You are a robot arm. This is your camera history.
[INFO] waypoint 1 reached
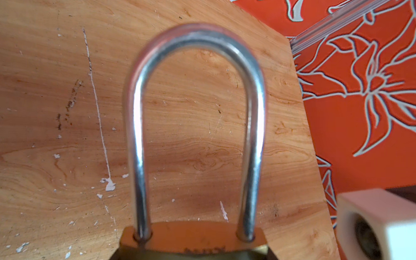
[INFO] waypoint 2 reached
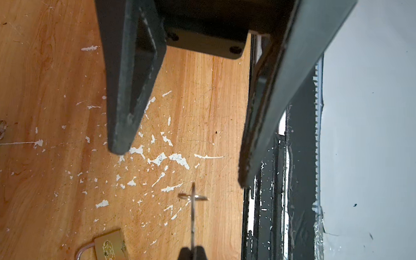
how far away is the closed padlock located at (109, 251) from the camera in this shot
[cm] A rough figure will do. 29
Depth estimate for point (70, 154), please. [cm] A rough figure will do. 33
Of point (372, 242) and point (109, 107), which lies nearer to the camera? point (109, 107)
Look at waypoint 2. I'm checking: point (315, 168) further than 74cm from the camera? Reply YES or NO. NO
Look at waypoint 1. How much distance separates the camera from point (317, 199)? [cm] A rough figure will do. 53
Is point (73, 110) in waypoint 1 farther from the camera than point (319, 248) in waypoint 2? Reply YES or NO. NO
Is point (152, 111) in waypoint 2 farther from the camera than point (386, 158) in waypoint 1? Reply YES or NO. NO
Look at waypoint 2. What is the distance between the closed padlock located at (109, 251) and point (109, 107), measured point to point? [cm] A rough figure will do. 29
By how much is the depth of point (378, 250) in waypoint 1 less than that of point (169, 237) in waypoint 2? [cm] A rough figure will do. 23
